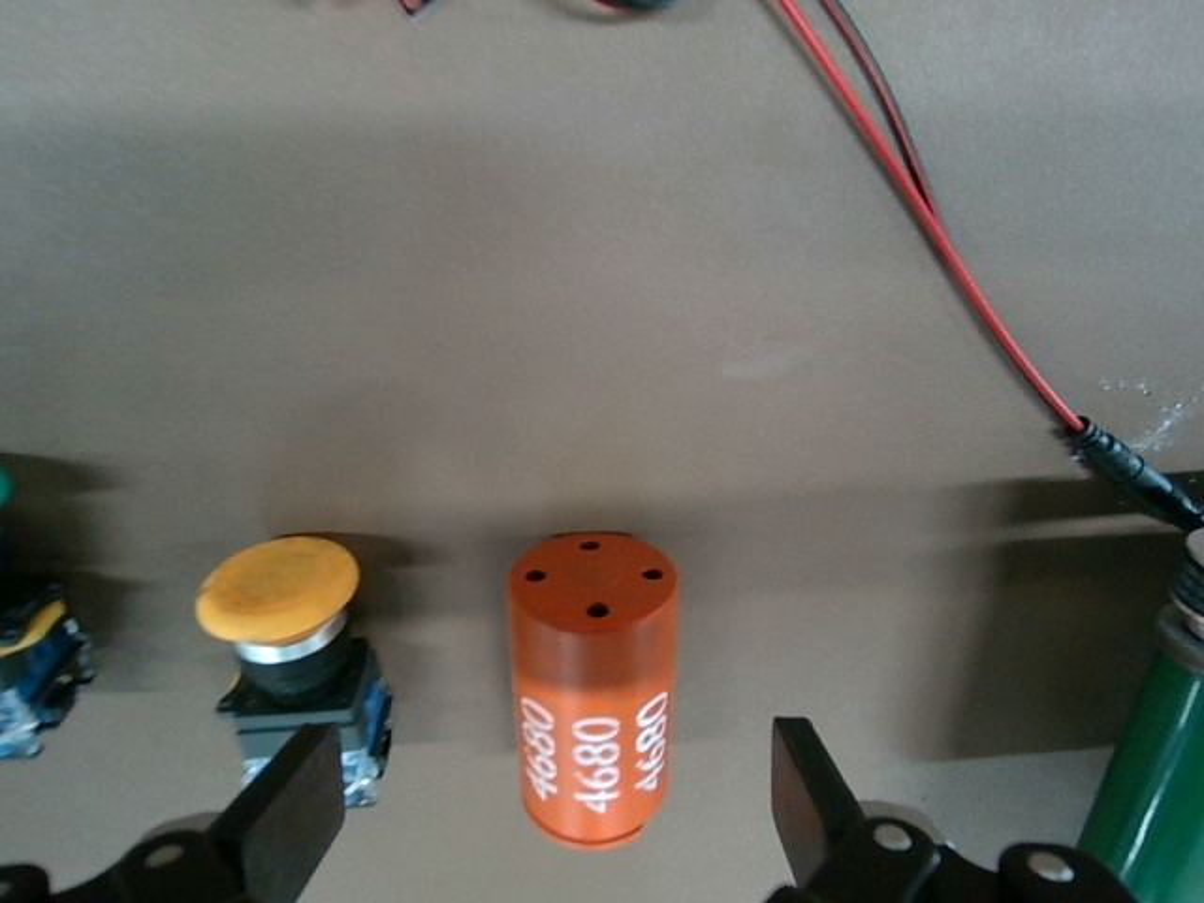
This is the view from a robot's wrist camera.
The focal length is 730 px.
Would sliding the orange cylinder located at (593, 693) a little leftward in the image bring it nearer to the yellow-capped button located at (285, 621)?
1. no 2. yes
2

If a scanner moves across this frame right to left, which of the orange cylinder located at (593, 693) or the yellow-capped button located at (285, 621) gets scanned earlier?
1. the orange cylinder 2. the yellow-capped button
1

